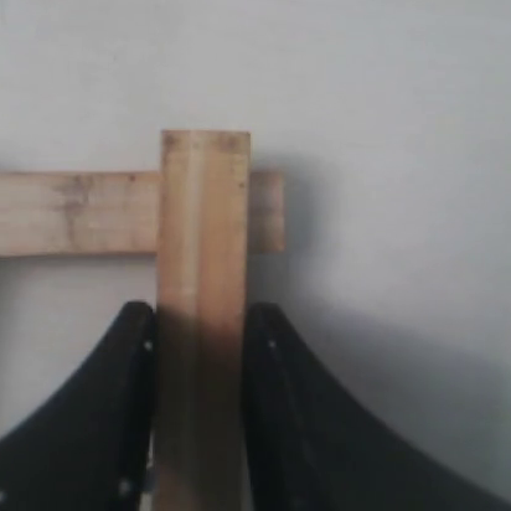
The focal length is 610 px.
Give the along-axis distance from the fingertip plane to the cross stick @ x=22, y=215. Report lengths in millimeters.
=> Around 7 mm.
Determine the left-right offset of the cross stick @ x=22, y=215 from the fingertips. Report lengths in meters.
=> 0.03 m to the left.
